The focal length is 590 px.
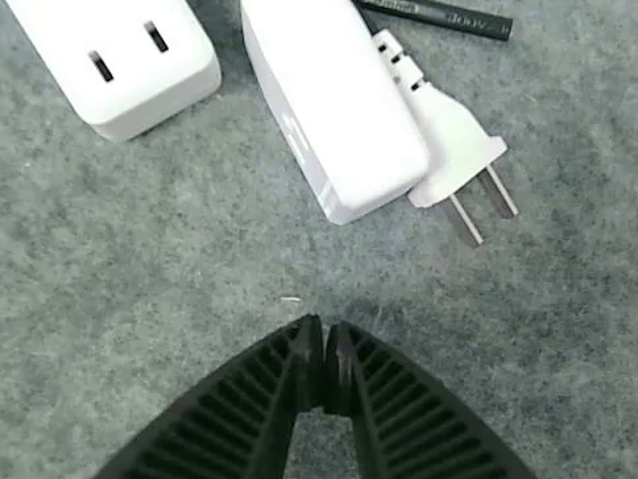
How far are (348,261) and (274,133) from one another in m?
0.035

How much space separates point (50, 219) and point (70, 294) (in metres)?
0.017

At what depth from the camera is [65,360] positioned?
0.440 feet

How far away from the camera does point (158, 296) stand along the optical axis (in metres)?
0.138

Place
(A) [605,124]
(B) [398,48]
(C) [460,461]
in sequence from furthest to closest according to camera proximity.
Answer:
1. (A) [605,124]
2. (B) [398,48]
3. (C) [460,461]

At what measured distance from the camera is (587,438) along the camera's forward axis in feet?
0.476

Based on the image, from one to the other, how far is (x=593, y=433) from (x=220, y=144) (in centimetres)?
11.7

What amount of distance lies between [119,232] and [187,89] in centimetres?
3.6

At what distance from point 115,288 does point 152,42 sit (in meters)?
0.053

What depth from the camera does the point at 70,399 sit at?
133 mm

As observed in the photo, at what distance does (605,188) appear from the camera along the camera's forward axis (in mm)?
152

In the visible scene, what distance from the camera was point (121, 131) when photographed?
12.9 centimetres

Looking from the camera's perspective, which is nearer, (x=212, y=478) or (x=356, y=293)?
(x=212, y=478)

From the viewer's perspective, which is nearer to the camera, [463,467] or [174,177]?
[463,467]

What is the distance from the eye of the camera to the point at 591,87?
0.154 meters

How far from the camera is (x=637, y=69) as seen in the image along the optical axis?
0.156 metres

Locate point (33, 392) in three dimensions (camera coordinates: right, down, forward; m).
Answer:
(-0.060, 0.033, 0.133)

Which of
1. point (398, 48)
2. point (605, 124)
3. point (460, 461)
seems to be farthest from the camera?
point (605, 124)

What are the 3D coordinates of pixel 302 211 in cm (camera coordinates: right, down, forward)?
(-0.4, -0.7, 14.3)

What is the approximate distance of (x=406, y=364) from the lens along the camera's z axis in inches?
4.27

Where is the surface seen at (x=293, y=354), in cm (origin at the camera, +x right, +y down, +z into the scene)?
(-0.5, 2.1, 11.2)

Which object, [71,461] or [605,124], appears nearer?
[71,461]

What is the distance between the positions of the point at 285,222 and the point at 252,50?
0.039m
